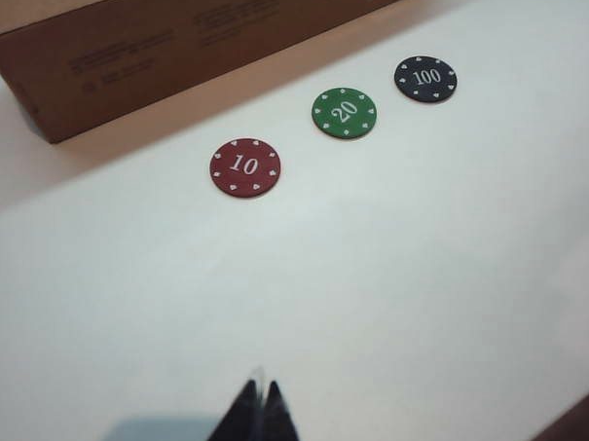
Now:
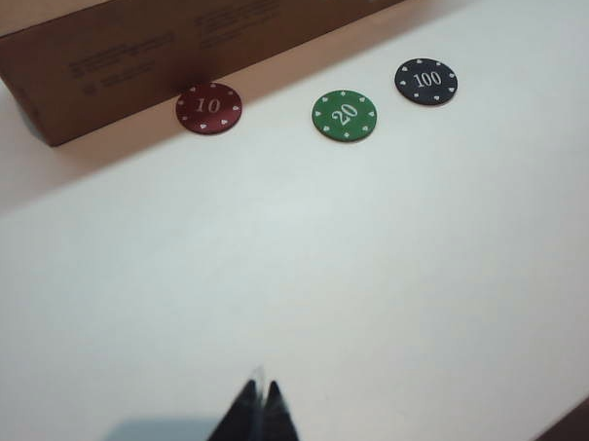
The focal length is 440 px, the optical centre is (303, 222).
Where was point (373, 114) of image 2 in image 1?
[373, 111]
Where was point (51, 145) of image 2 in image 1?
[50, 142]
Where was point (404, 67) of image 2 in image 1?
[403, 65]
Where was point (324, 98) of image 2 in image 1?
[324, 96]
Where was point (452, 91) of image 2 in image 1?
[451, 88]
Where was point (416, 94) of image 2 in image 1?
[415, 92]
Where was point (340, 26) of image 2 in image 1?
[339, 24]
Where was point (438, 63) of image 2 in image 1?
[437, 61]
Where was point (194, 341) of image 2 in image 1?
[194, 338]
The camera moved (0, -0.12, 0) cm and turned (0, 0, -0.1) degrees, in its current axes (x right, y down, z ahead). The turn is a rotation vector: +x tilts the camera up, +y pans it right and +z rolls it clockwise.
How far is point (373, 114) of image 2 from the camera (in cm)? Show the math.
Match in image 1: (373, 111)
Lens distortion: small
Without the rotation = (373, 111) rotated by (0, 0, 0.1) degrees = (373, 111)
Disparity in y = 111 − 114 = -3 px, too small to triangulate
Estimated depth ≈ 26.1 cm
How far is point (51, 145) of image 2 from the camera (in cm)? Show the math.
Match in image 1: (50, 142)
Lens distortion: small
Without the rotation = (50, 142) rotated by (0, 0, 0.1) degrees = (50, 142)
Disparity in y = 142 − 145 = -3 px, too small to triangulate
Estimated depth ≈ 24.2 cm
